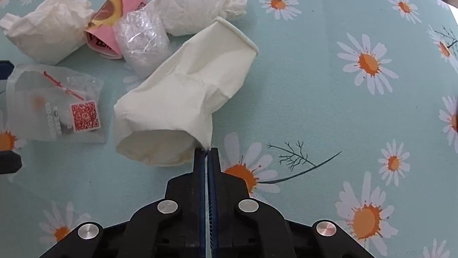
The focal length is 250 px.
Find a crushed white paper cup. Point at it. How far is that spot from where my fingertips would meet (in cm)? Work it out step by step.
Where the fingertips would meet: at (201, 163), depth ≈ 12.9 cm
Crushed white paper cup: at (189, 91), depth ≈ 13.1 cm
Ahead = object depth - fingertip depth = 13.1 - 12.9 = 0.2 cm
Right of the fingertips ≈ -0.6 cm
Down from the fingertips ≈ -3.8 cm
Straight-line distance = sqrt(ahead^2 + right^2 + down^2) = sqrt(0.2^2 + (-0.6)^2 + (-3.8)^2) = 3.9 cm
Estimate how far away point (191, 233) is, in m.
0.070
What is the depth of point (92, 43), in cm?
20.3
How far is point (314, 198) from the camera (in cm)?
15.0
